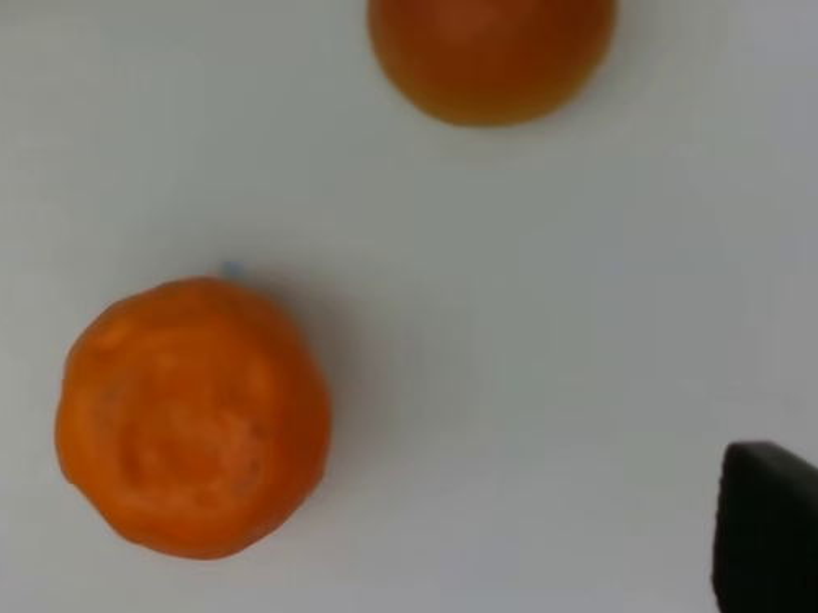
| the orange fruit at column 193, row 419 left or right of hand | left |
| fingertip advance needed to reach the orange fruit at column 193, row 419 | 11.6 cm |
